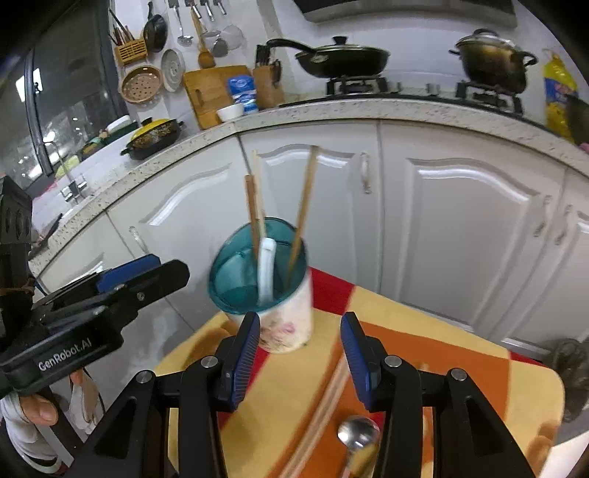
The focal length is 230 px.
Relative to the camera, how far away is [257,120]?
0.532 m

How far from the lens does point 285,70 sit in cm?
81.9

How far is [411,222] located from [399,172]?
13.1cm

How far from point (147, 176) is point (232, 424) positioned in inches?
21.31

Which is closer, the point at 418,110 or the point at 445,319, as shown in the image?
the point at 418,110

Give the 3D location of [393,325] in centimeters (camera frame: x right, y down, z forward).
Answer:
(13.3, 8.9, 28.4)

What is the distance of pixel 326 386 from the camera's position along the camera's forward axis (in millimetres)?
243

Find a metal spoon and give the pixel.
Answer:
(357,436)

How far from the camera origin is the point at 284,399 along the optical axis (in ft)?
0.790

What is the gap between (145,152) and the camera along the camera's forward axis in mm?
667

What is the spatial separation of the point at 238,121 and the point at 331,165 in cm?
31.5

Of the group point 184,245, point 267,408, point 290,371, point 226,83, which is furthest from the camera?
point 226,83

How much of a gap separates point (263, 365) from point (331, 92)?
84.4 cm

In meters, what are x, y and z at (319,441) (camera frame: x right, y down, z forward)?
(0.025, 0.199, 0.192)

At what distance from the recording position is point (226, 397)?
0.215 ft

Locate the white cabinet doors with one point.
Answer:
(460, 228)

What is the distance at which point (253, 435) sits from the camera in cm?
20.8

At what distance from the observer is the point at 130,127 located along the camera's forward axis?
0.718 m

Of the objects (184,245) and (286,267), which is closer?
(286,267)

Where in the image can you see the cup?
(278, 294)
